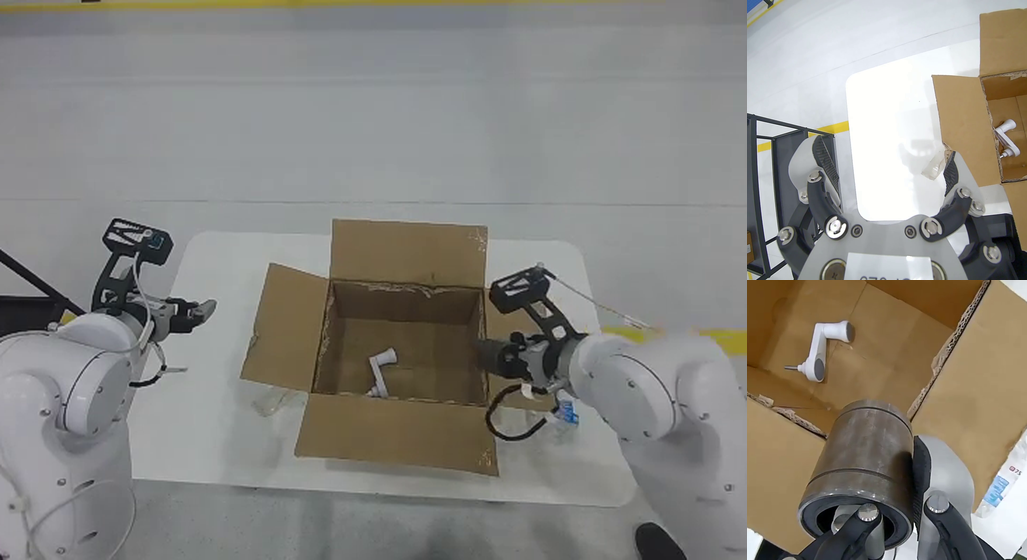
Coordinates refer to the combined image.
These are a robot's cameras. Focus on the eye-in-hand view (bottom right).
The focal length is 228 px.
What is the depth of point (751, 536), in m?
0.783
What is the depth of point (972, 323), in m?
0.221
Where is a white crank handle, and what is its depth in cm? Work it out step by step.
Pixel: (821, 348)
Edge pixels: (803, 374), (842, 321)
Span in the image = √((842 - 803)² + (374 - 321)²) = 66 px
True span ≈ 10.6 cm
Depth = focal length · true span / span in the image = 228 · 10.6 / 66 = 36.6 cm
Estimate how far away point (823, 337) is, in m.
0.369
